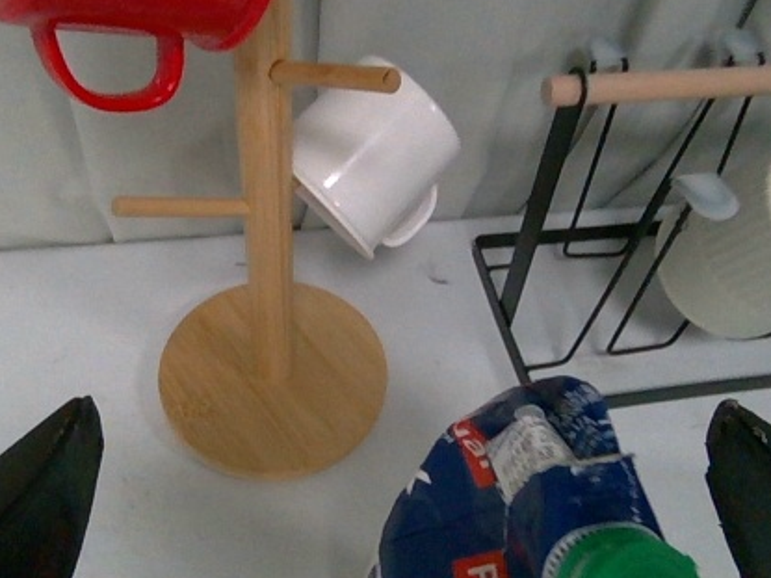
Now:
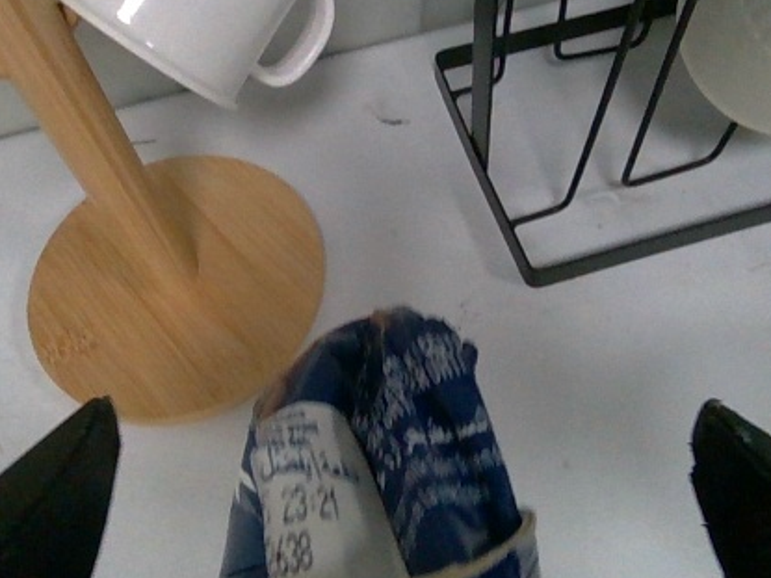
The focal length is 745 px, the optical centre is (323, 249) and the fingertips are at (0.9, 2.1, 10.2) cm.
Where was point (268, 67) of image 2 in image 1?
[388, 233]
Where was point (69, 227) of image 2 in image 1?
[193, 321]
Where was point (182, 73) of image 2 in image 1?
[355, 231]
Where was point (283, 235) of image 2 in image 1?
[359, 352]
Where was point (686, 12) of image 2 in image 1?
[667, 244]
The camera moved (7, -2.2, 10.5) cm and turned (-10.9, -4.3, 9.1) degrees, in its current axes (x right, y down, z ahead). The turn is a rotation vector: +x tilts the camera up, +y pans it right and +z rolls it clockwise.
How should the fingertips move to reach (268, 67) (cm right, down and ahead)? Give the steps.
Match in image 1: (388, 233)
Lens distortion: small
Without the rotation = (388, 233) rotated by (10.9, 4.3, -9.1) degrees = (432, 73)
Parallax in x = 432 - 268 = 164 px
Pixels from centre = 432 - 323 = 109 px
Depth = (focal length × move right - pixels from centre × move ahead) / parallax = (745 × 7 - 109 × 10.5) / 164 = (5215 - 1144.5) / 164 = 4070.5 / 164 = 24.8 cm
Right of the camera = (x - centre x) × depth / focal length = (268 - 323) × 24.8 / 745 = -1.8 cm
Down from the camera = (y - centre y) × depth / focal length = (67 - 249) × 24.8 / 745 = -6.1 cm
Offset = (right, down, depth) - fingertips = (-1.8, -6.1, 24.8) - (0.9, 2.1, 10.2) = (-2.7, -8.2, 14.6) cm
Would closing now pinch that exact spot? no
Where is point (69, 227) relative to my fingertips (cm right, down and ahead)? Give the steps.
Match in image 1: (193, 321)
Lens distortion: small
Without the rotation = (193, 321) rotated by (10.9, 4.3, -9.1) degrees = (252, 194)
Parallax in x = 252 - 69 = 183 px
Pixels from centre = 252 - 323 = -71 px
Depth = (focal length × move right - pixels from centre × move ahead) / parallax = (745 × 7 - (-71) × 10.5) / 183 = (5215 - (-745.5)) / 183 = 5960.5 / 183 = 32.6 cm
Right of the camera = (x - centre x) × depth / focal length = (69 - 323) × 32.6 / 745 = -11.1 cm
Down from the camera = (y - centre y) × depth / focal length = (227 - 249) × 32.6 / 745 = -1.0 cm
Offset = (right, down, depth) - fingertips = (-11.1, -1.0, 32.6) - (0.9, 2.1, 10.2) = (-12.0, -3.1, 22.4) cm
Would closing now pinch that exact spot? no
